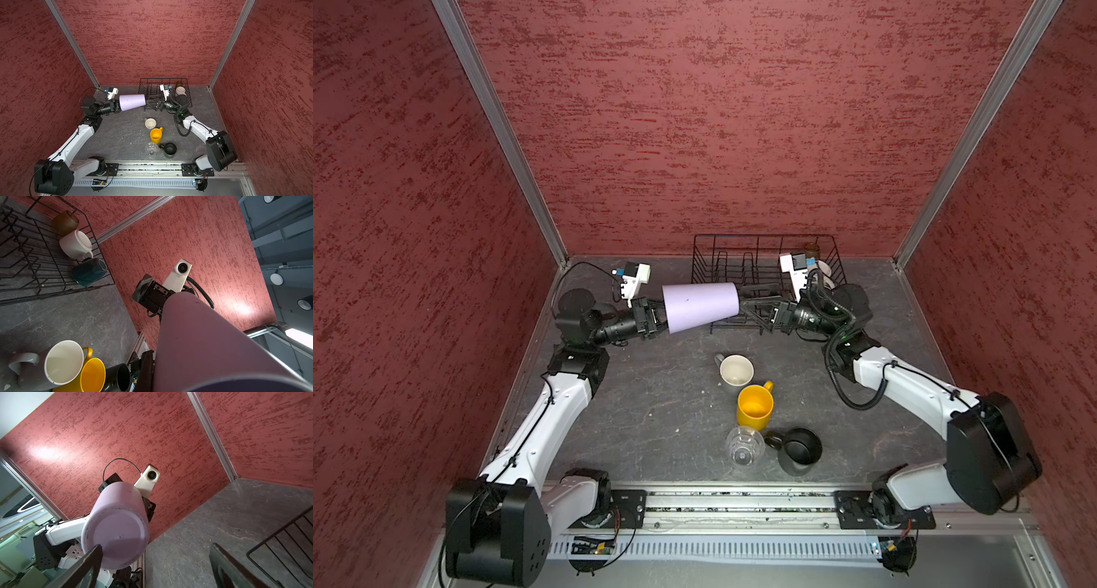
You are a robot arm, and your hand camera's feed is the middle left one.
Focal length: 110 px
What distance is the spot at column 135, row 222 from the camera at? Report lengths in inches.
30.5 inches
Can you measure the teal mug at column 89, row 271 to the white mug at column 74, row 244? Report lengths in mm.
113 millimeters
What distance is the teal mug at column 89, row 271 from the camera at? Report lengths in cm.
43.2 centimeters
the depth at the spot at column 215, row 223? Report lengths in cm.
71.6 centimeters
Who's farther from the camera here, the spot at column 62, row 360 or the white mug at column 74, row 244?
The white mug at column 74, row 244
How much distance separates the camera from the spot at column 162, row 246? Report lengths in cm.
77.6 centimeters
